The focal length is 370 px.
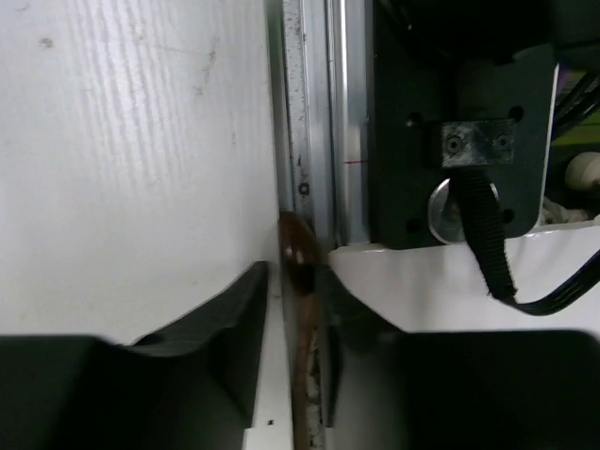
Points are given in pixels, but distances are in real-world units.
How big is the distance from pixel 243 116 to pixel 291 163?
0.028m

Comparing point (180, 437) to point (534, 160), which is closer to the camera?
point (180, 437)

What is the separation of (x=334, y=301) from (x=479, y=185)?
76 millimetres

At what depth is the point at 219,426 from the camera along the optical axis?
73 millimetres

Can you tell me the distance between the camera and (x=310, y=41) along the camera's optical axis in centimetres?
14.4

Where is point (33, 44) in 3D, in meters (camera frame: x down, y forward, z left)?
(-0.058, 0.120, 0.086)

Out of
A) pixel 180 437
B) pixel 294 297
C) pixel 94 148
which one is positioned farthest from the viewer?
pixel 294 297

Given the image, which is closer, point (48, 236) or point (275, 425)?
point (48, 236)

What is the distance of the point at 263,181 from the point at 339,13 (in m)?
0.066

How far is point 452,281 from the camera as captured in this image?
0.513 feet

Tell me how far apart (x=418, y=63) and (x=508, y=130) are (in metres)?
0.041

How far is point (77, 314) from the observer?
0.474 feet

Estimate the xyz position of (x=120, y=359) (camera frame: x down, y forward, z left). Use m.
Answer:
(0.015, 0.041, 0.020)

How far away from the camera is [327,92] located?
0.148m

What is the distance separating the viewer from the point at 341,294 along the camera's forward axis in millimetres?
104

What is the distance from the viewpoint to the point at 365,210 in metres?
0.149

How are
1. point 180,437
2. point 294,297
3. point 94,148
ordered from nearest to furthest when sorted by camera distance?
point 180,437, point 94,148, point 294,297

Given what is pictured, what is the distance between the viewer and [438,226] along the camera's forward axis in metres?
0.144

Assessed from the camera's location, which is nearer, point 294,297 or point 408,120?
point 408,120

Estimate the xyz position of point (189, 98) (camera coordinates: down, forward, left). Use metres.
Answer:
(-0.044, 0.130, 0.039)

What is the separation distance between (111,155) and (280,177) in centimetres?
6.3

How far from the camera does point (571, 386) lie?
0.100ft

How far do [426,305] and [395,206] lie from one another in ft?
0.159
